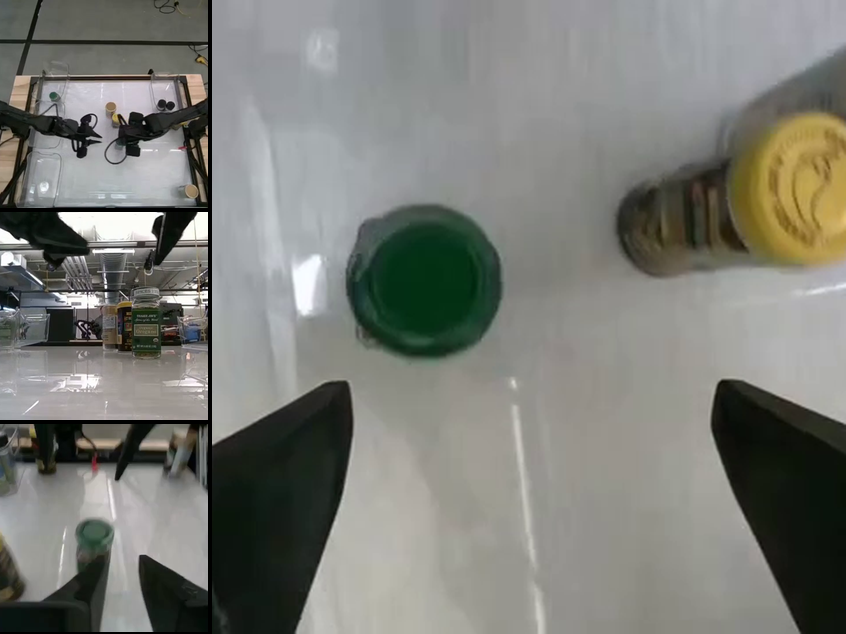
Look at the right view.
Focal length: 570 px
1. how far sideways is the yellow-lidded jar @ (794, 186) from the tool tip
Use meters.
0.083 m right to line up with the yellow-lidded jar @ (794, 186).
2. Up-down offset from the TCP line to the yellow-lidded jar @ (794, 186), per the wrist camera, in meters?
Move 0.032 m up.
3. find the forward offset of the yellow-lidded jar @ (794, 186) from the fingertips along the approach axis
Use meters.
Estimated 0.084 m.
